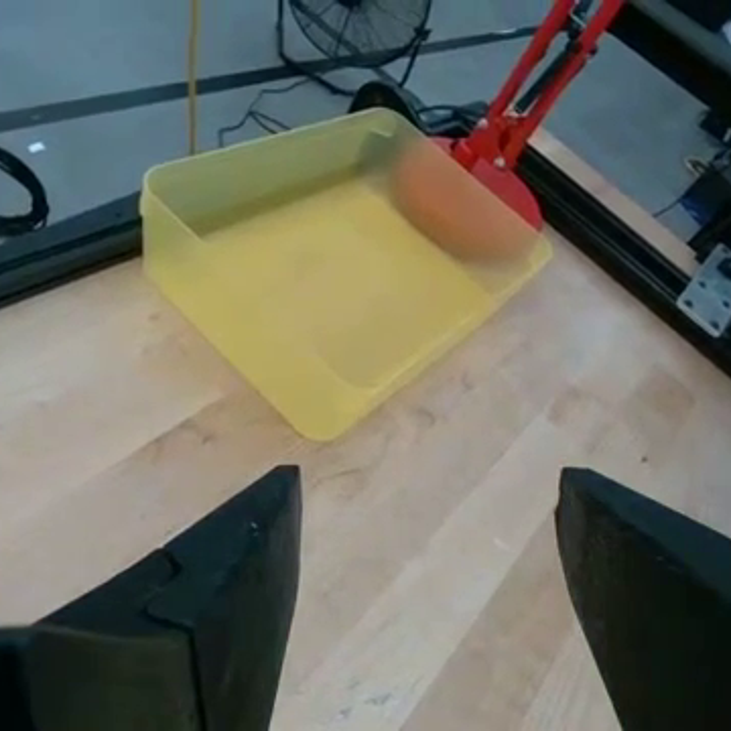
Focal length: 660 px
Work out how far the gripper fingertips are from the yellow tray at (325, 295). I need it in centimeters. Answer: 37.0cm
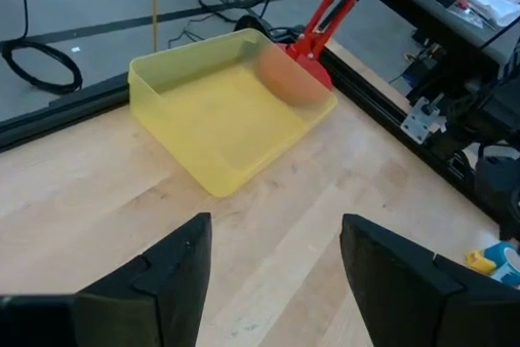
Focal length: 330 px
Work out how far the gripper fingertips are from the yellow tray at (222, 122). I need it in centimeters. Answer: 37.0cm
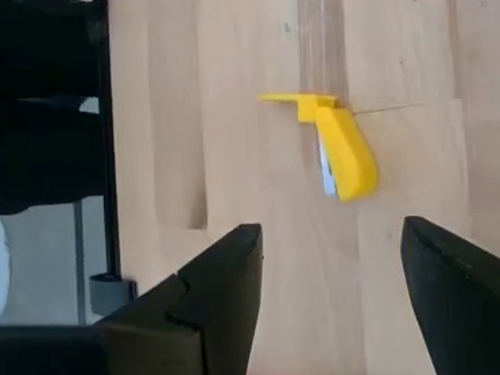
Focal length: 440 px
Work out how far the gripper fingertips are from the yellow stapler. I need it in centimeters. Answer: 7.0cm
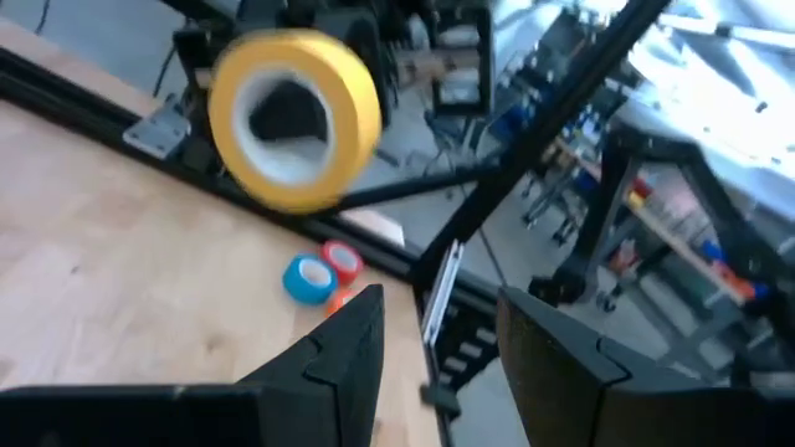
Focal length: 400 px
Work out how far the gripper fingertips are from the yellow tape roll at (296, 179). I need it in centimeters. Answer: 7.9cm
